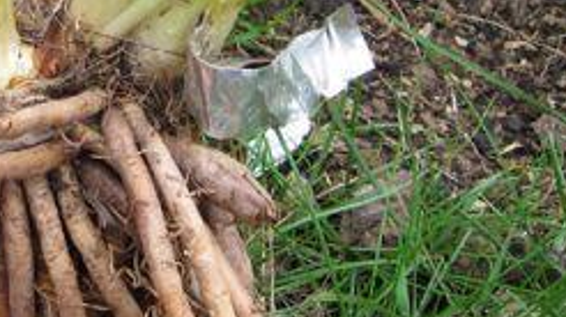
What depth does the camera see the crumpled foil at (277, 86) at?
=> 0.627 m
